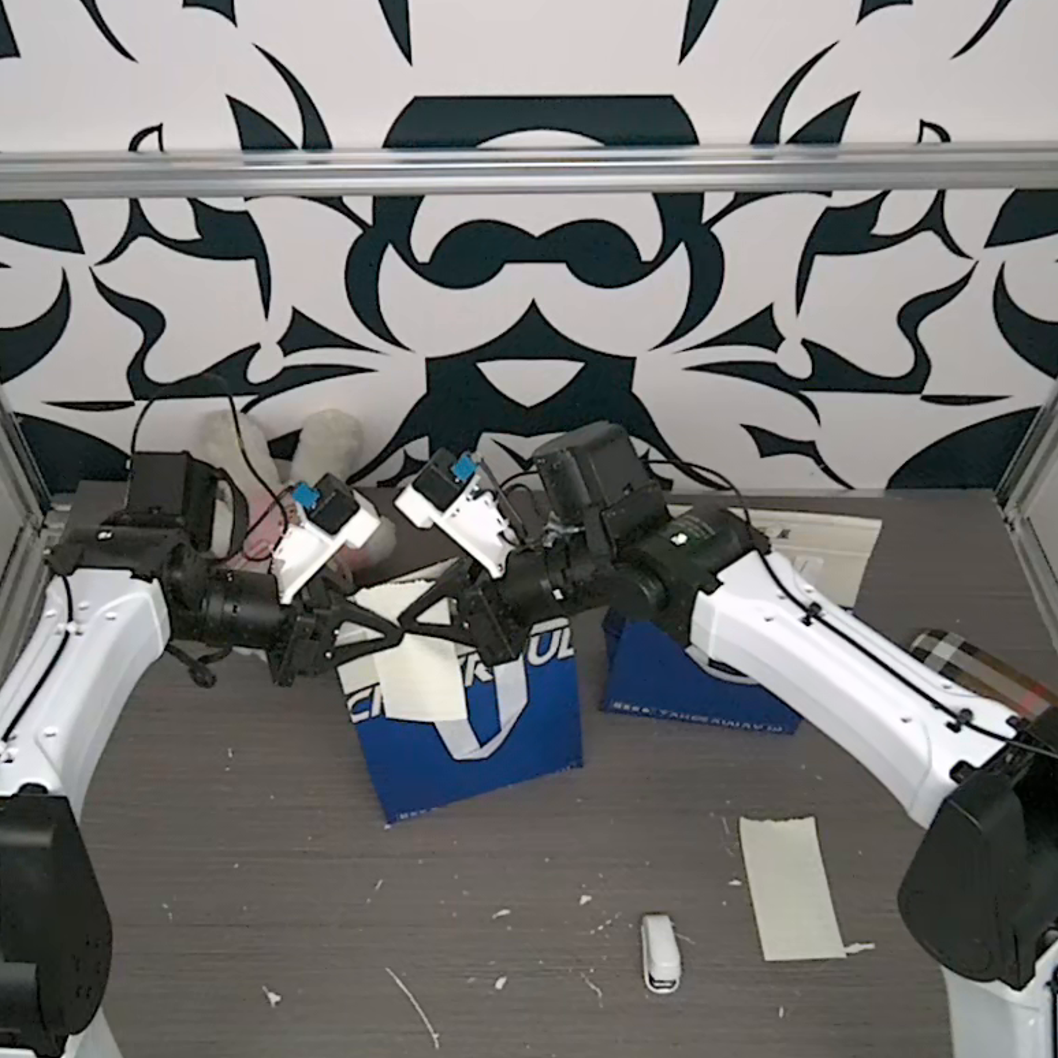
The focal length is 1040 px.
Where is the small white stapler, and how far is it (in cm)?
(663, 968), 84.7 cm
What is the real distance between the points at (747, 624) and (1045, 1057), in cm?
30.0
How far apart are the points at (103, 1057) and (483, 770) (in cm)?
37.6
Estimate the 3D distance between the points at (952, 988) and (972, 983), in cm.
6.4
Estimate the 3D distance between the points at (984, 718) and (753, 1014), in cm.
43.4
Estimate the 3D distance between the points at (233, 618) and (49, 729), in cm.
22.6
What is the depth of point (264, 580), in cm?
75.2
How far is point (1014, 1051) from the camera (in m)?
0.588
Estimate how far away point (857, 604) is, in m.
0.895
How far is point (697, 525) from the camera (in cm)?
64.3
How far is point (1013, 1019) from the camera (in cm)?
56.2
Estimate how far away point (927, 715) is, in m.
0.537
